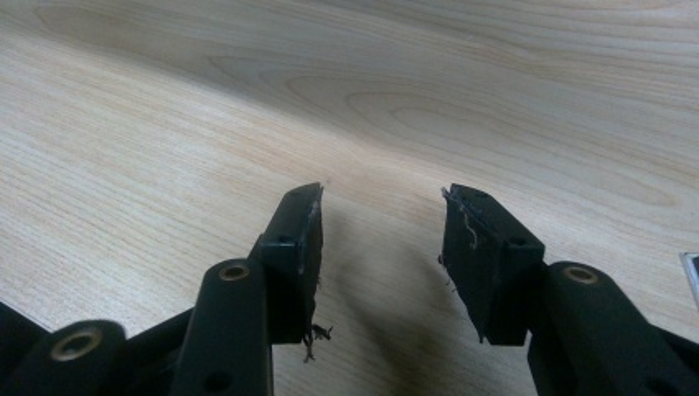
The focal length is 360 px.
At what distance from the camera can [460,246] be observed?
0.284 feet

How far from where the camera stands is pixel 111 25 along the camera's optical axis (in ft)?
0.646

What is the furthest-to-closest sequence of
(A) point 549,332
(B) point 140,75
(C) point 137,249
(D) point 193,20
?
1. (D) point 193,20
2. (B) point 140,75
3. (C) point 137,249
4. (A) point 549,332

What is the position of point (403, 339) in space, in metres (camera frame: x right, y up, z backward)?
(0.016, -0.042, -0.106)

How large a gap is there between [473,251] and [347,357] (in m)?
0.051

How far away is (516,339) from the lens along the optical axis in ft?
0.249

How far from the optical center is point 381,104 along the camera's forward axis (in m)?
0.155

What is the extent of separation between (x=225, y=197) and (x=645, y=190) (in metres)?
0.153

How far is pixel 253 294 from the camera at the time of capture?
6.3 cm

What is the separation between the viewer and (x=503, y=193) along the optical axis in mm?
130

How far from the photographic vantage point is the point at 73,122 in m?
0.159

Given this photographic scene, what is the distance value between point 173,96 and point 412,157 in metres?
0.113

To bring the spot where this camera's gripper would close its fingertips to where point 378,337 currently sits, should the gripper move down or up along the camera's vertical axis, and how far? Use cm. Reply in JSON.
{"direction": "down", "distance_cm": 3.5}

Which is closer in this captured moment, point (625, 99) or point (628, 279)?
point (628, 279)

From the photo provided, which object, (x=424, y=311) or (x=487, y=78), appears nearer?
(x=424, y=311)

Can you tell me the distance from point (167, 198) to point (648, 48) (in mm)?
221

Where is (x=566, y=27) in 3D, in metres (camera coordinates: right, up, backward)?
(0.108, 0.084, -0.176)

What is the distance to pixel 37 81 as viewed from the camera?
0.175 meters

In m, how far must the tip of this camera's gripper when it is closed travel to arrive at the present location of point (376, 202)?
0.019

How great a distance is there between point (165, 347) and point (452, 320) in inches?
3.11

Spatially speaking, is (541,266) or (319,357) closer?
(541,266)

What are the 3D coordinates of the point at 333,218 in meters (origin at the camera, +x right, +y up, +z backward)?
(-0.005, -0.007, -0.128)

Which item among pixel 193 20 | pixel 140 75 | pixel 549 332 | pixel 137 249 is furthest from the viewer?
pixel 193 20

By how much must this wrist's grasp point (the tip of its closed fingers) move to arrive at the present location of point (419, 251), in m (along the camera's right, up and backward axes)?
(0.015, -0.012, -0.008)

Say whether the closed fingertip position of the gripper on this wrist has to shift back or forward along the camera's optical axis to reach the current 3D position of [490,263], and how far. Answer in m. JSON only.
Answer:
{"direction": "back", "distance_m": 0.039}

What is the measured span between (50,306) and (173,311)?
4.2 cm

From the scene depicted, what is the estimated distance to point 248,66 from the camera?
6.80 inches
